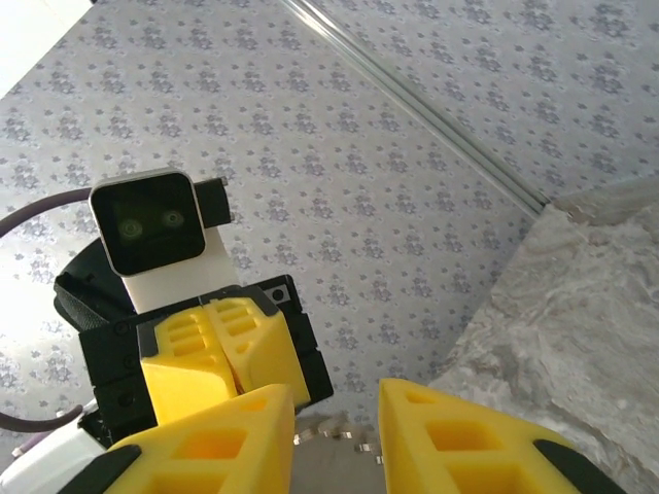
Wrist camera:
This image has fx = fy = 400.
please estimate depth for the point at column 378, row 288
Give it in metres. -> 0.809
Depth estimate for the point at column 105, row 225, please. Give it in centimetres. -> 17.0
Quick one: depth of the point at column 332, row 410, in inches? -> 30.7
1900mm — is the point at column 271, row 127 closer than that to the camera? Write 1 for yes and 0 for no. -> 1
